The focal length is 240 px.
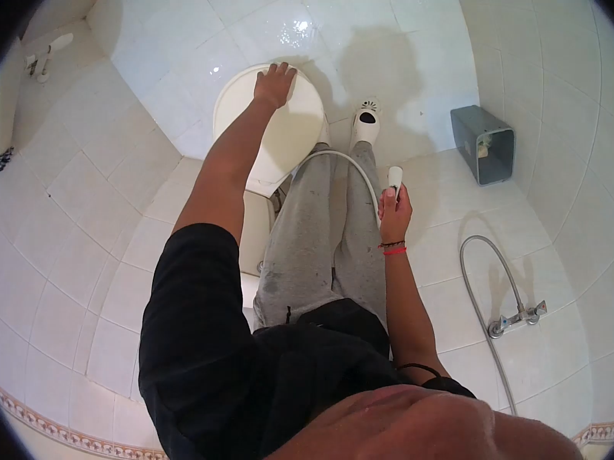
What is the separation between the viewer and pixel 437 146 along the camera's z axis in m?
1.041

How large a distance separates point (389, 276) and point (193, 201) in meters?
0.409

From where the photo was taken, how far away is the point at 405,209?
0.475 meters

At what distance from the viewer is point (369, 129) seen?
40.23 inches

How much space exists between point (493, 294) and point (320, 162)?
843mm

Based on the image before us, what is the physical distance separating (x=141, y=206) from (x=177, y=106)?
0.592 m

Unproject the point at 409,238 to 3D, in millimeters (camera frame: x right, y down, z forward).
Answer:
(409, 35, 884)

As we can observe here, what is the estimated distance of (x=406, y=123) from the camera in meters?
1.019

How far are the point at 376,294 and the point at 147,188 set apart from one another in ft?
3.600

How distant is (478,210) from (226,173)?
995 mm

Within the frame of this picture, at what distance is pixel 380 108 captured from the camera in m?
0.991

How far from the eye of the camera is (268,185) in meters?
0.899

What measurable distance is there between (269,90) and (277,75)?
2.77 inches

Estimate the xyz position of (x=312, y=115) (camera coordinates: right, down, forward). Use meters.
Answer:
(0.015, -0.353, 0.669)

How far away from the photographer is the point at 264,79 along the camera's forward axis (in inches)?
19.83

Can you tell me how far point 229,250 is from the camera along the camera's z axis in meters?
0.263

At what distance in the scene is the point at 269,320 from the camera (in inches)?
20.06

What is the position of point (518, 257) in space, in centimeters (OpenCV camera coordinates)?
(77.7, 9.8, 60.1)
